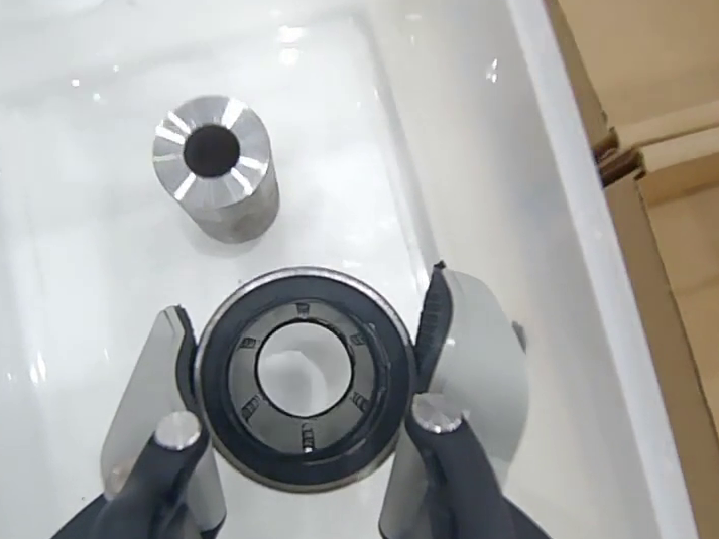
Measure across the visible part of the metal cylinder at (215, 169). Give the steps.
Real span ~ 3.6 cm
Opposite edges: (159, 180), (271, 160)
Apparent span = sqrt((271 - 159)**2 + (180 - 160)**2) = 114 px
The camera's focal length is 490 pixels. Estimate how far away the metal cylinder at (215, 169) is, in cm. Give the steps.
Distance = focal length * real span / apparent span = 490 * 3.6 / 114 = 15.5 cm
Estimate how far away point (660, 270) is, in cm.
13.6
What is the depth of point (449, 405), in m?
0.092
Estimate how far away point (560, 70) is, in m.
0.108
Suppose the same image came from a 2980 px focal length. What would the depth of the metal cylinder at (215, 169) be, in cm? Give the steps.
Distance = focal length * real span / apparent span = 2980 * 3.6 / 114 = 94.1 cm
